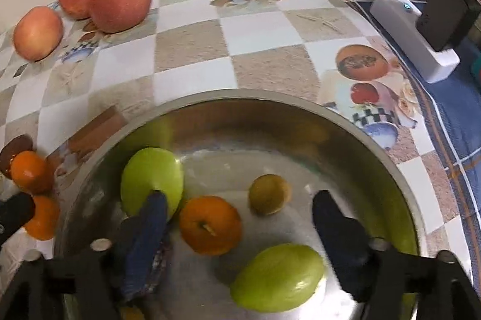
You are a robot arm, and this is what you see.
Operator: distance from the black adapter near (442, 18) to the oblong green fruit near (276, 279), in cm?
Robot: Just about 25.3 centimeters.
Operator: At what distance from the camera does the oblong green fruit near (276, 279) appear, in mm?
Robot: About 112 millimeters.
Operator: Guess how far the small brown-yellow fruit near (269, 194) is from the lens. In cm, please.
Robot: Roughly 14.8 centimeters from the viewpoint.
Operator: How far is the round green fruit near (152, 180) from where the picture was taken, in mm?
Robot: The camera is 141 millimeters from the round green fruit near (152, 180).
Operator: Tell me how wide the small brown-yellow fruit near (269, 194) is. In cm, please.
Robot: roughly 2.7 centimeters
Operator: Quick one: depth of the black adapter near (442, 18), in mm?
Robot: Around 163 millimeters.
